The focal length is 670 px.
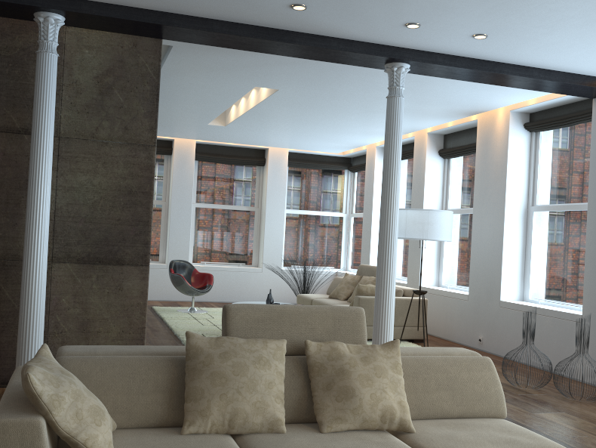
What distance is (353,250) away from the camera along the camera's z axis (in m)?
13.5

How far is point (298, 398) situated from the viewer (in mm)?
3323

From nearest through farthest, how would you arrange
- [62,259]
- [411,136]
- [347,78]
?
[62,259]
[347,78]
[411,136]

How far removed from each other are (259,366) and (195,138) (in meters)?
9.37

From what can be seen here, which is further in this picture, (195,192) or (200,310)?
(195,192)

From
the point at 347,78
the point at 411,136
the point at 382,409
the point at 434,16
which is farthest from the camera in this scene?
the point at 411,136

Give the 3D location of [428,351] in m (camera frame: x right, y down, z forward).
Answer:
(0.74, 0.73, 3.83)

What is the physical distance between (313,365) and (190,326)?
5916 mm

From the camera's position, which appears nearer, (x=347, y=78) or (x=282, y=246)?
(x=347, y=78)

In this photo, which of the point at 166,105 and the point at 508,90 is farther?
the point at 166,105

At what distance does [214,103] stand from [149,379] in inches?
238

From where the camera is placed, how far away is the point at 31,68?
208 inches

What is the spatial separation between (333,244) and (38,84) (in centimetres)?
919

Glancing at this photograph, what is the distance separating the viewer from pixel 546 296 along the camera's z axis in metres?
7.93

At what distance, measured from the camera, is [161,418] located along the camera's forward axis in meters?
3.08

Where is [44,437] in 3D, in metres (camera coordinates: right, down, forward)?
(-0.94, 0.79, 2.45)

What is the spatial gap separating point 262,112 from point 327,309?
6.03m

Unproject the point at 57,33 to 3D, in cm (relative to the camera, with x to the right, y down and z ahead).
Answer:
(-185, -146, 512)

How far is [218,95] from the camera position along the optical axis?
824 centimetres

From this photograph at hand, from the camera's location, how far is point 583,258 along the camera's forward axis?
291 inches

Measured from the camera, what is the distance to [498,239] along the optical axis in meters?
8.33

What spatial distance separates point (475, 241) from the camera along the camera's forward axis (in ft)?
28.9

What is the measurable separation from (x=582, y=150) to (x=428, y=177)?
2.92 metres
